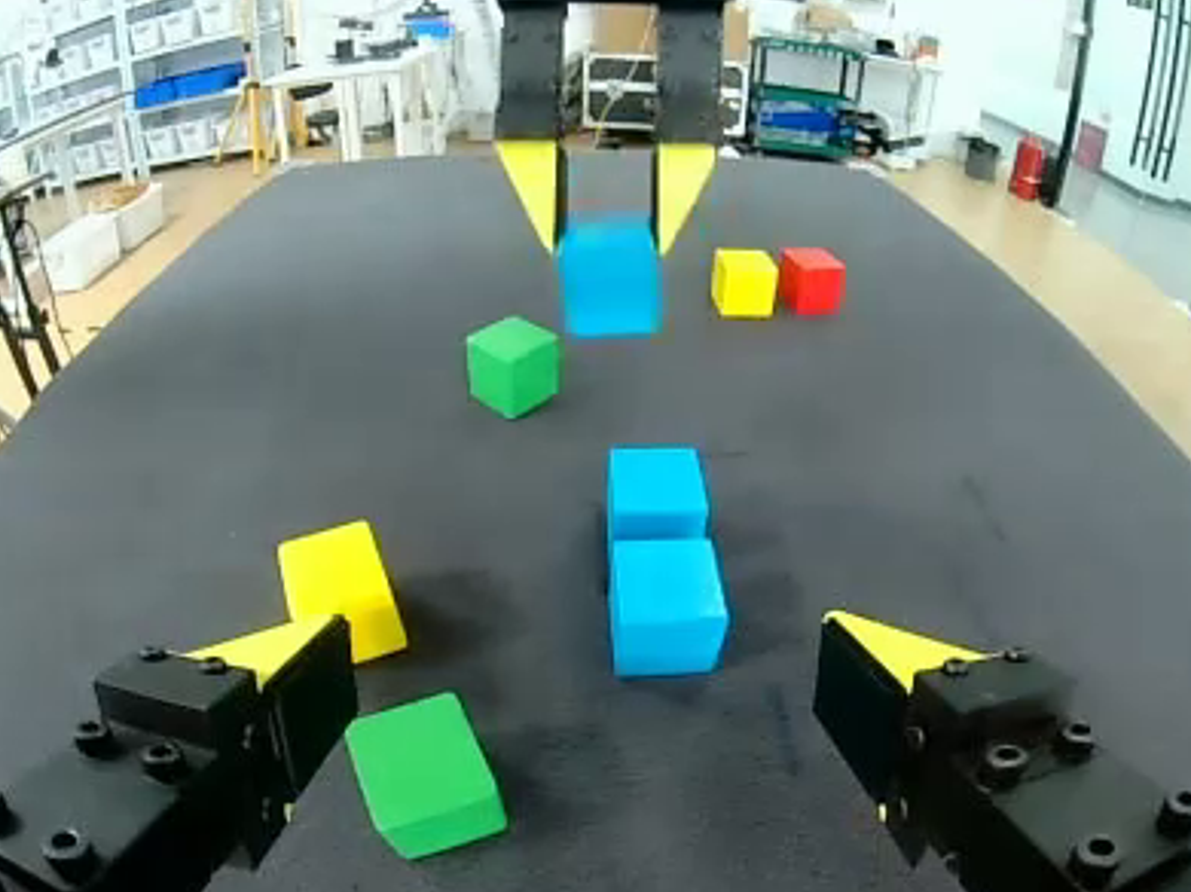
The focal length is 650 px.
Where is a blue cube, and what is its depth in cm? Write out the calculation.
Location: (667, 600)
Edges: (612, 607), (725, 607)
Apparent span = 725 - 612 = 113 px
True span ≈ 3.1 cm
Depth = focal length · true span / apparent span = 650 · 3.1 / 113 = 17.8 cm
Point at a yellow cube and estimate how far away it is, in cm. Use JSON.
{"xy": [334, 572], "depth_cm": 16.7}
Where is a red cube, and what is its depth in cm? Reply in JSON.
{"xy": [810, 273], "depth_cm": 36.0}
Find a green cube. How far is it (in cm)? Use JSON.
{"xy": [422, 771], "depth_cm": 12.3}
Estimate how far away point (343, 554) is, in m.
0.173
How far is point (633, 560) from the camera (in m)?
0.180
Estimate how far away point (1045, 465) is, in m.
0.262
